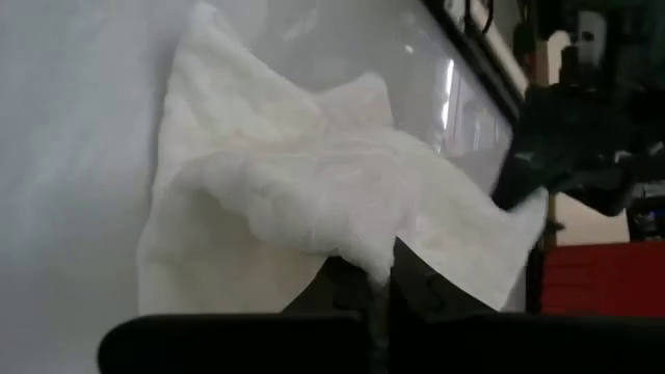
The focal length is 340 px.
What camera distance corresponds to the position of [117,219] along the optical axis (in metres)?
0.164

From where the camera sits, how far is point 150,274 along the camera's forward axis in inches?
6.68

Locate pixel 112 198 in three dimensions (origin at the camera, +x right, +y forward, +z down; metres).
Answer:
(-0.109, 0.165, 0.005)

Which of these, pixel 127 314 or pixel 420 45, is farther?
pixel 420 45

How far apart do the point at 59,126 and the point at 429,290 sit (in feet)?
0.586

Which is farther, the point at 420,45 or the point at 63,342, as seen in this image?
the point at 420,45

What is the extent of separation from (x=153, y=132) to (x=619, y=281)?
1.757 feet

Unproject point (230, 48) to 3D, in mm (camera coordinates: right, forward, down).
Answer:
(-66, 213, -89)

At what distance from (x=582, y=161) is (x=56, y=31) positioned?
0.304 meters

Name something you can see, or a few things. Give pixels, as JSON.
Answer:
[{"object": "cloth", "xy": [313, 187]}]

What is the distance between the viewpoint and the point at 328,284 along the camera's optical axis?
0.069 meters

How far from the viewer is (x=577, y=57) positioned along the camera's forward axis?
0.191 m

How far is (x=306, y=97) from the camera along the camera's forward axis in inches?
9.95

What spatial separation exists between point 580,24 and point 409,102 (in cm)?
20.4

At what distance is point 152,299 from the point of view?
0.168 metres

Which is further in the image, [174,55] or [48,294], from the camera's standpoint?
[174,55]

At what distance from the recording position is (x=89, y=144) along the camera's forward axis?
0.532ft

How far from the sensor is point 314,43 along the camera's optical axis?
284 millimetres
